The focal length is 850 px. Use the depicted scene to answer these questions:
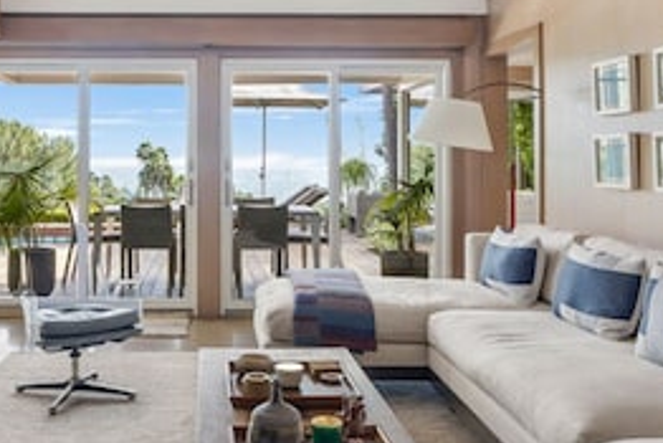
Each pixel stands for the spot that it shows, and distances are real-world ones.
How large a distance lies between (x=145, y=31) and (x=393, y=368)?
133 inches

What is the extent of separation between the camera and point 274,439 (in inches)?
86.3

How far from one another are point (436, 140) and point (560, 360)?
220cm

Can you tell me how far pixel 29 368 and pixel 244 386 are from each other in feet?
8.29

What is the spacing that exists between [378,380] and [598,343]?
1.31 metres

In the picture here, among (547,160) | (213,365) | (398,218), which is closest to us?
(213,365)

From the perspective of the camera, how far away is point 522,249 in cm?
502

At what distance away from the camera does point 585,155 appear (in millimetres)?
5307

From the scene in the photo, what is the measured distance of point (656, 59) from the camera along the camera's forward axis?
4.40 metres

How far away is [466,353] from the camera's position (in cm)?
392

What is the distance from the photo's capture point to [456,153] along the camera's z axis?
7091 mm

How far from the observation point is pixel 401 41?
678cm

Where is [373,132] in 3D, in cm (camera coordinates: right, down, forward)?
(32, -74, 711)

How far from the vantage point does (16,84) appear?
6.57 metres

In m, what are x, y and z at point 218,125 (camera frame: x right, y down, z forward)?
(-0.91, -0.77, 6.72)

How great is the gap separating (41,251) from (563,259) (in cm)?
398

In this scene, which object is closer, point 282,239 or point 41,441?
point 41,441

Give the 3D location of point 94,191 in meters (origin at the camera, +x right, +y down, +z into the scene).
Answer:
(-1.93, -0.25, 6.73)

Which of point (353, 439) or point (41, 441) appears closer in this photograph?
point (353, 439)

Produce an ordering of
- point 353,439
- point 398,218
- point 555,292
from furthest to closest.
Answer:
point 398,218 > point 555,292 > point 353,439

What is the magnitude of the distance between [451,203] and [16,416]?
4.12m

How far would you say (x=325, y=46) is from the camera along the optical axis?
6706mm

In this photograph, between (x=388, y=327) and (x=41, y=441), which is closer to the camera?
(x=41, y=441)
